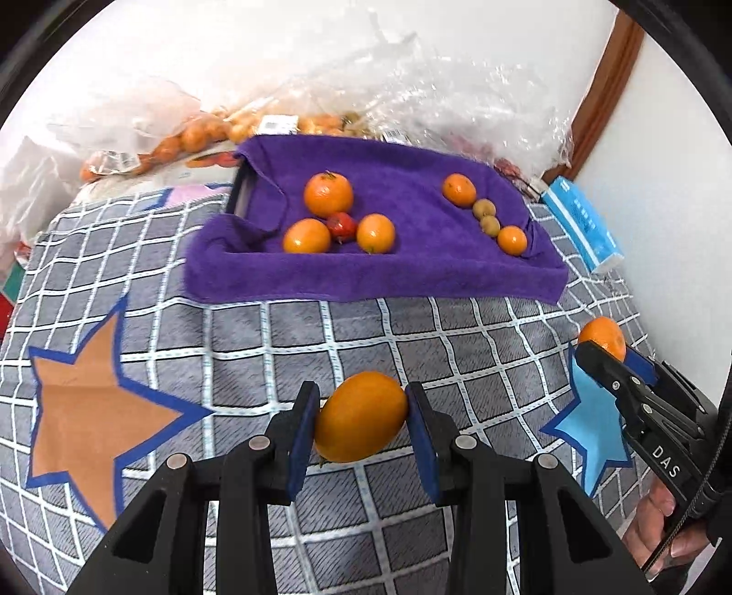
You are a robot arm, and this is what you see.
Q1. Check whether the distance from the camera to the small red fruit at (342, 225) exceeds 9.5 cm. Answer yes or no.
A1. Yes

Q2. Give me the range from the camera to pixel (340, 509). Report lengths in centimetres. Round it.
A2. About 13 cm

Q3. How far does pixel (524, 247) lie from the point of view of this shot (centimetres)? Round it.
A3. About 26 cm

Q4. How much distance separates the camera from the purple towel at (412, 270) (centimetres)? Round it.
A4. About 20 cm

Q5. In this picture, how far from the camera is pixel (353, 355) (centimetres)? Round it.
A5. About 18 cm

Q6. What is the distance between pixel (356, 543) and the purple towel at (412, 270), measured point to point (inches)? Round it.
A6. About 7 in

